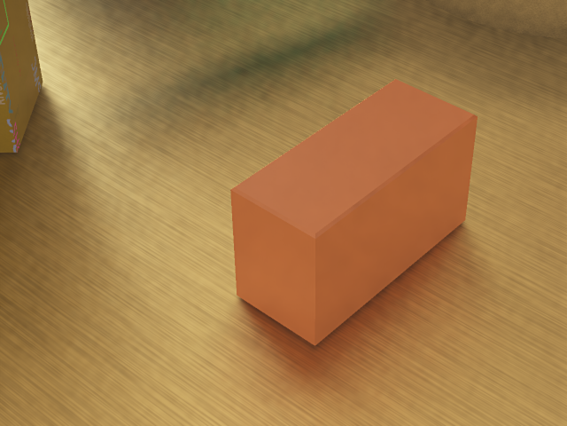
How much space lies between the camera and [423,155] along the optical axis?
0.389m

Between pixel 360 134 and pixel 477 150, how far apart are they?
97 millimetres

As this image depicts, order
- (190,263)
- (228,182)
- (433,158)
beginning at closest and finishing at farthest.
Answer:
1. (433,158)
2. (190,263)
3. (228,182)

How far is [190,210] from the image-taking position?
1.471 feet

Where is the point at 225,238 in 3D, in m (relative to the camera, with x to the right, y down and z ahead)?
(-0.023, 0.010, 0.435)

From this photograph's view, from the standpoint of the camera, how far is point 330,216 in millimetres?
363

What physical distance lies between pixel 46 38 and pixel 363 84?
0.165 m

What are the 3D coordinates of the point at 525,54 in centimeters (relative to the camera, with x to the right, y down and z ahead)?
(11.9, -7.8, 53.6)

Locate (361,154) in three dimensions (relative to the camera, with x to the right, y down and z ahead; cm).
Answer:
(2.8, -2.1, 38.9)

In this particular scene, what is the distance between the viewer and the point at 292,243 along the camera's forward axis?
1.201 ft

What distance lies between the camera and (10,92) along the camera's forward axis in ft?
1.535

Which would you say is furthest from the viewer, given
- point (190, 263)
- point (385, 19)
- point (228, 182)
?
point (385, 19)

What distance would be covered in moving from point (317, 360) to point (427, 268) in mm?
64

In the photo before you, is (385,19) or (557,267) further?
(385,19)

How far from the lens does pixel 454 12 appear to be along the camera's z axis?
56.6 cm

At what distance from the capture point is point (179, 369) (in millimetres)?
382

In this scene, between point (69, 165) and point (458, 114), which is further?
point (69, 165)

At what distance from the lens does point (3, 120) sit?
46.9cm

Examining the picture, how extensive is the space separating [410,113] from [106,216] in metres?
0.131

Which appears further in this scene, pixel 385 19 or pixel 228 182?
pixel 385 19

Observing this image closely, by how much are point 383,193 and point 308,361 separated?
0.212 feet

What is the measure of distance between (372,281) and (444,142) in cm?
5.7

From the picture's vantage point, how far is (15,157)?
1.569 ft
